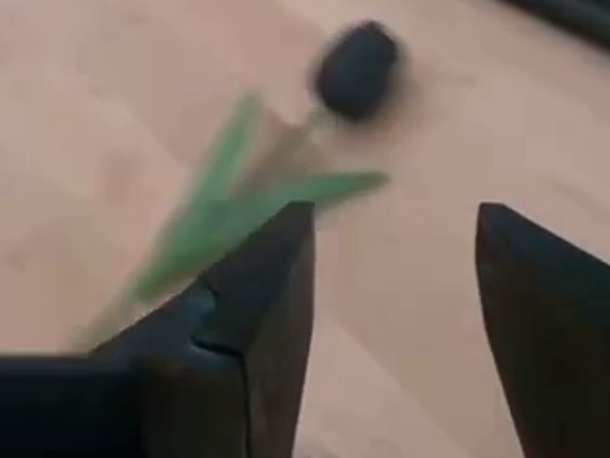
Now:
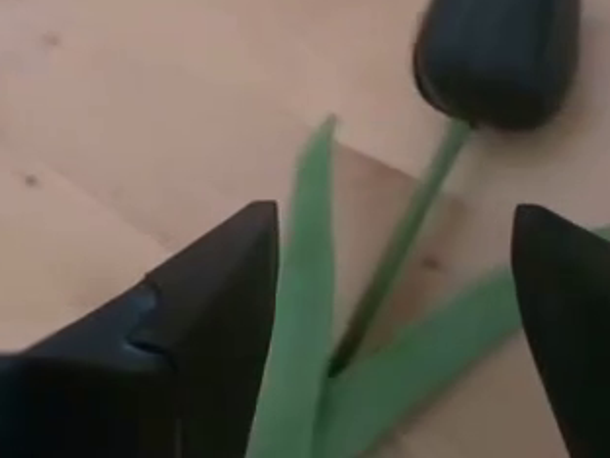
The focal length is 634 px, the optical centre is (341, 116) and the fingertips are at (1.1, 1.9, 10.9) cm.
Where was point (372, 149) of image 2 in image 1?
[276, 108]
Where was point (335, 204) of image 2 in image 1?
[249, 128]
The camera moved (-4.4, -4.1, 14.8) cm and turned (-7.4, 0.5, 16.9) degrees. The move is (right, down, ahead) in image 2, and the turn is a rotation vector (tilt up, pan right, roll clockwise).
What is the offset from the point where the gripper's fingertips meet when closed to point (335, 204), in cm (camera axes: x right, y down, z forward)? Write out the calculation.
In image 1: (249, 128)
Lens distortion: small
Corrected for the turn = (249, 128) rotated by (7.4, -0.5, -16.9) degrees = (239, 74)
Shift in y = 74 - 204 = -130 px
Pixels from centre = 74 - 116 = -42 px
Depth = (focal length * move down - pixels from centre * move ahead) / shift = (634 * (-4.1) - (-42) * 14.8) / (-130) = (-2599.4 - (-621.6)) / (-130) = -1977.8 / (-130) = 15.2 cm
Right of the camera = (x - centre x) * depth / focal length = (335 - 341) * 15.2 / 634 = -0.1 cm
Down from the camera = (y - centre y) * depth / focal length = (204 - 116) * 15.2 / 634 = 2.1 cm
From the fingertips = (right, down, depth) - fingertips = (-0.1, 2.1, 15.2) - (1.1, 1.9, 10.9) = (-1.2, 0.2, 4.3) cm
Between the fingers? no
